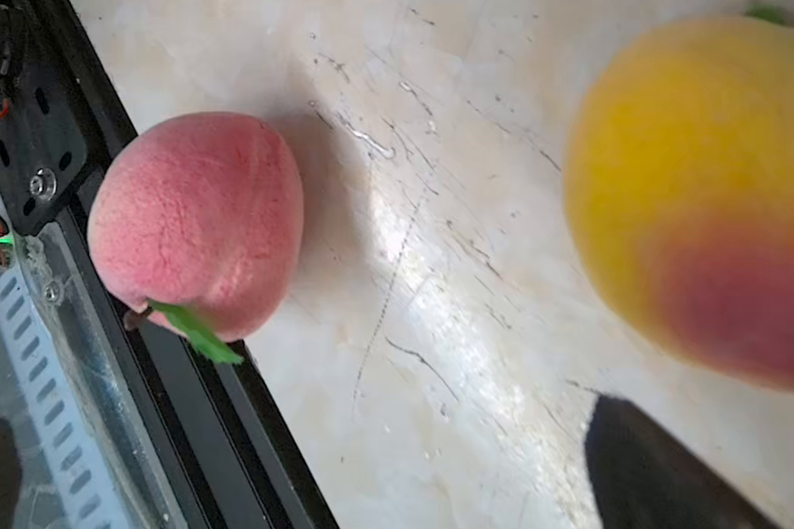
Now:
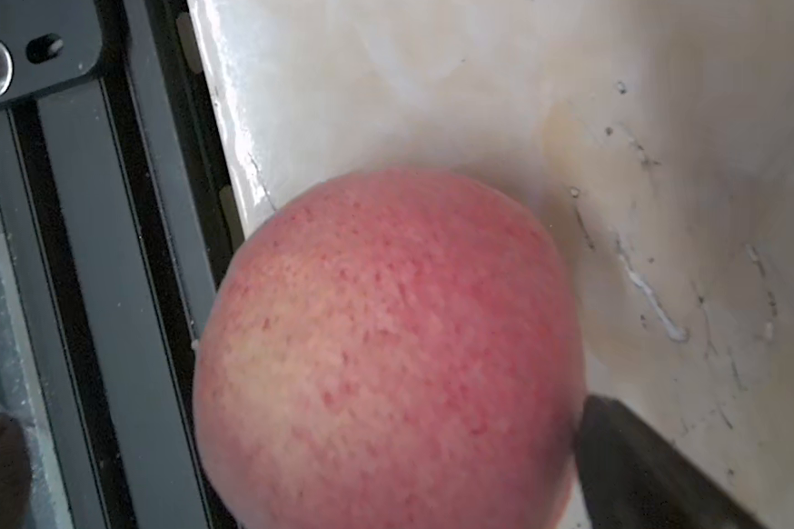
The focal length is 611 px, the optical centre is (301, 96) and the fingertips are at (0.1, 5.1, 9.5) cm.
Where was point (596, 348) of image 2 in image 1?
[354, 184]
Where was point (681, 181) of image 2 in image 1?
[357, 67]
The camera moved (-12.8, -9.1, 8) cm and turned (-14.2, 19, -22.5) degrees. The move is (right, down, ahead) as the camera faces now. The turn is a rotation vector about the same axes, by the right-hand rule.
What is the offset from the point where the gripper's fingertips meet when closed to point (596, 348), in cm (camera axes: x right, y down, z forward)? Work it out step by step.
In image 1: (354, 184)
Lens distortion: small
With the camera's turn undone = (354, 184) rotated by (14.2, -19, 22.5) degrees = (144, 8)
Shift in x = 144 - 596 = -452 px
Pixels from centre = 144 - 301 = -157 px
Depth = (focal length * move right - pixels from centre * move ahead) / shift = (611 * (-12.8) - (-157) * 8) / (-452) = (-7820.8 - (-1256)) / (-452) = -6564.8 / (-452) = 14.5 cm
Right of the camera ~ 7.0 cm
Down from the camera ~ 5.6 cm
Offset = (right, down, depth) - fingertips = (7.0, 5.6, 14.5) - (0.1, 5.1, 9.5) = (6.9, 0.5, 5.0) cm
Between the fingers? no
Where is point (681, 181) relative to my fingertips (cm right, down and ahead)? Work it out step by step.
In image 1: (357, 67)
Lens distortion: small
With the camera's turn undone = (357, 67) rotated by (14.2, -19, 22.5) degrees = (193, -105)
Shift in x = 193 - 681 = -488 px
Pixels from centre = 193 - 301 = -108 px
Depth = (focal length * move right - pixels from centre * move ahead) / shift = (611 * (-12.8) - (-108) * 8) / (-488) = (-7820.8 - (-864)) / (-488) = -6956.8 / (-488) = 14.3 cm
Right of the camera = (x - centre x) * depth / focal length = (681 - 301) * 14.3 / 611 = 8.9 cm
Down from the camera = (y - centre y) * depth / focal length = (181 - 96) * 14.3 / 611 = 2.0 cm
Offset = (right, down, depth) - fingertips = (8.9, 2.0, 14.3) - (0.1, 5.1, 9.5) = (8.8, -3.1, 4.8) cm
Between the fingers? no
